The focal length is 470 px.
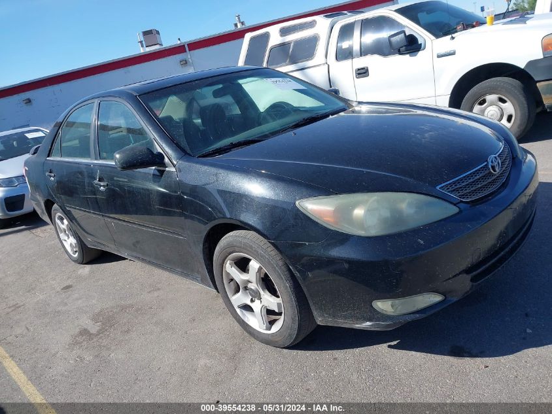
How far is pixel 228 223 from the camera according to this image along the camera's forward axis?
2689 millimetres

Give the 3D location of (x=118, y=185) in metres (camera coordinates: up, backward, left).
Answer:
(0.16, -3.44, 1.14)

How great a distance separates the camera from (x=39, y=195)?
4.95 metres

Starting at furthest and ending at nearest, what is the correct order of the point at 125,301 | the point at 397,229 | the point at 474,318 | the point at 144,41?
1. the point at 144,41
2. the point at 125,301
3. the point at 474,318
4. the point at 397,229

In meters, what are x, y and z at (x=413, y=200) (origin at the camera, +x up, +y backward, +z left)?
(0.03, -2.26, -0.66)

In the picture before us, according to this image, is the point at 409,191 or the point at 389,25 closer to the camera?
the point at 409,191

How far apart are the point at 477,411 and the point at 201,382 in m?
1.44

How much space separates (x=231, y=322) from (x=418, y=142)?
169 centimetres

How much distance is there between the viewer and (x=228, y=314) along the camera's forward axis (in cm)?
335

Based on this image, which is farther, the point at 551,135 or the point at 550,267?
the point at 551,135

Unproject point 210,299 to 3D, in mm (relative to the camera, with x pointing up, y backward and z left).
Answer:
(-705, -3617, 497)

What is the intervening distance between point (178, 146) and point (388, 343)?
175cm

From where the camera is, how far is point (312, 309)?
2459mm

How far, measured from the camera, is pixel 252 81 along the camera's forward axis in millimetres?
3924

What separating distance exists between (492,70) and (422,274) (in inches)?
177

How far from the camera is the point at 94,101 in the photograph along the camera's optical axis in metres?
3.97

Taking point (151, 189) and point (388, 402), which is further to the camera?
point (151, 189)

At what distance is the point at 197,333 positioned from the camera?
3.19 metres

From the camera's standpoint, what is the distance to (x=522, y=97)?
5.42 metres

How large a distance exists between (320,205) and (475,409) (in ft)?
3.72

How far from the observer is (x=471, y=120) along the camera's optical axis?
3218 millimetres

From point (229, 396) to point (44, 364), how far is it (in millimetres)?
1510

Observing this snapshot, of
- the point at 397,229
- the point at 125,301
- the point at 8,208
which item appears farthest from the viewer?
the point at 8,208
